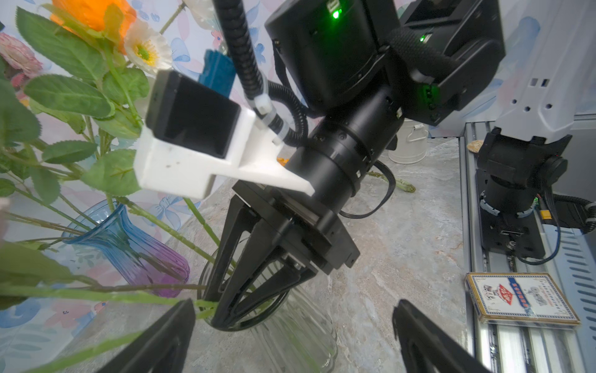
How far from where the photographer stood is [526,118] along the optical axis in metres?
0.276

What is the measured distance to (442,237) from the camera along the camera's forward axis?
0.382 meters

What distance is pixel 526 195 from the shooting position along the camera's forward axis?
338 mm

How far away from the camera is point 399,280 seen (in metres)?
0.351

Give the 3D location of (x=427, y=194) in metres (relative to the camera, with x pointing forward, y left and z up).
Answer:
(0.460, -0.296, -0.006)

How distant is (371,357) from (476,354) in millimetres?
129

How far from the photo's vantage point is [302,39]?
11.7cm

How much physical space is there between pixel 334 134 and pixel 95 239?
425 millimetres

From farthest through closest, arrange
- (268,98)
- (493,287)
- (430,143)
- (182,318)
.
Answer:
(430,143) > (493,287) > (268,98) > (182,318)

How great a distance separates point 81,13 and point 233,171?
8.18 inches

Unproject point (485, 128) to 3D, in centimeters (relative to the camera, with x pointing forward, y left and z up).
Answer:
(55.9, -51.6, 15.8)

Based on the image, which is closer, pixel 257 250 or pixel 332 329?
pixel 257 250

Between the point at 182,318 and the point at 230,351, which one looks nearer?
the point at 182,318

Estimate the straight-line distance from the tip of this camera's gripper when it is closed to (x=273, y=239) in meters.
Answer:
0.043

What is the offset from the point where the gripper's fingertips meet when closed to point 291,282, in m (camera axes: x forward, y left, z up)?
(0.065, 0.001, -0.014)

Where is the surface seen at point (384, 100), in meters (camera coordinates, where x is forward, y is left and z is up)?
(0.161, -0.071, 0.065)

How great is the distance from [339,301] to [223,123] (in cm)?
35.2

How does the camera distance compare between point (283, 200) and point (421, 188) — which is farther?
point (421, 188)

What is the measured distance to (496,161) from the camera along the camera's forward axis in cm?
31.7

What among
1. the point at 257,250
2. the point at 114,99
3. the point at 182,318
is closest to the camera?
the point at 182,318

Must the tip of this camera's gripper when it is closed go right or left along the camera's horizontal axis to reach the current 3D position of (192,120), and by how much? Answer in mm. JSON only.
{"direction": "left", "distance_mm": 38}

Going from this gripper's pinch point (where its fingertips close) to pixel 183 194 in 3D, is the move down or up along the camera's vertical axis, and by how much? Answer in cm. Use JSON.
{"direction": "up", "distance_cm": 4.9}

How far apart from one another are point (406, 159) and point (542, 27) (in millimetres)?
344

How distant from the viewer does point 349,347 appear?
12.08 inches

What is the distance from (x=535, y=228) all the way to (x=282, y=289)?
440 millimetres

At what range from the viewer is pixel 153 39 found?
22.5 cm

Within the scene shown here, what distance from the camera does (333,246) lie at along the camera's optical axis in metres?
0.138
